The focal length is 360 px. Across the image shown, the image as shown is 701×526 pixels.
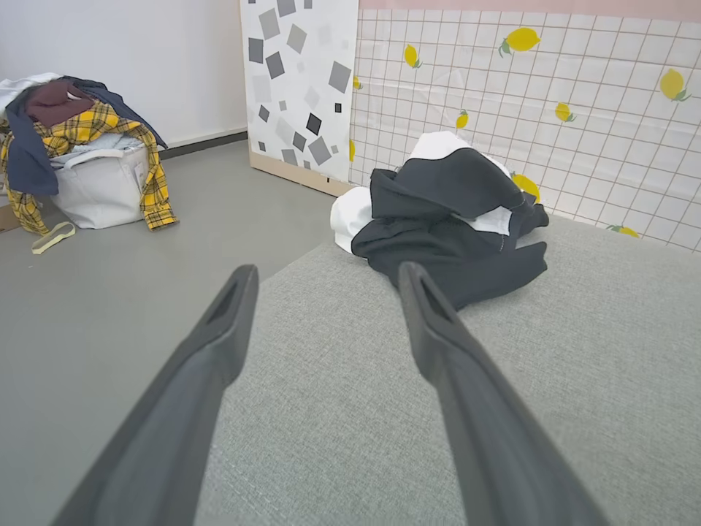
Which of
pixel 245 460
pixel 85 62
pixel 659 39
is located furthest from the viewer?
pixel 85 62

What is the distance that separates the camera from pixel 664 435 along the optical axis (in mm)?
232

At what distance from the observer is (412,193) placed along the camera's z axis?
0.34m

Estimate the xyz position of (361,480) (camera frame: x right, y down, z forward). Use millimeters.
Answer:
(5, 119, 200)

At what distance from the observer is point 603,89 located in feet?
2.55

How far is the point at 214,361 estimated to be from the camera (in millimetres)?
77

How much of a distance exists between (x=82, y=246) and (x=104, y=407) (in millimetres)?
617

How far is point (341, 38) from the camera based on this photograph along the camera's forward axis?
104.9 cm

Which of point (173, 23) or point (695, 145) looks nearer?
point (695, 145)

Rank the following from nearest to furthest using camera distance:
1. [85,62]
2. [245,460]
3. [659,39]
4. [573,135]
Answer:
[245,460] < [659,39] < [573,135] < [85,62]

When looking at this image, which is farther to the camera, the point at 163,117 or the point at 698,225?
the point at 163,117

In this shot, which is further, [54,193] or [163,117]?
[163,117]

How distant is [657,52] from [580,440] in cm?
82.7

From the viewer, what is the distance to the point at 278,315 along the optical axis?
30.3 cm

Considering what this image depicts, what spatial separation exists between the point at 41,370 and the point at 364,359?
2.400 ft

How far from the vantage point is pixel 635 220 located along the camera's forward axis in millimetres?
845

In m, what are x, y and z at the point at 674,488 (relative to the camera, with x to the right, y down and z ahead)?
(0.177, 0.124, 0.207)

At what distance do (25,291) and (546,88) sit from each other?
52.72 inches

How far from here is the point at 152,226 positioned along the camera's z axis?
1064mm

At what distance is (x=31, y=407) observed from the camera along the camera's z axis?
57.9 cm

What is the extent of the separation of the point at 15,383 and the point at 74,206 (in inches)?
24.29

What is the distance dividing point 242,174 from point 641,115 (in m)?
1.30

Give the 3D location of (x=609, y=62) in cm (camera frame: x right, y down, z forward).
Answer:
(52.5, -40.8, 75.1)
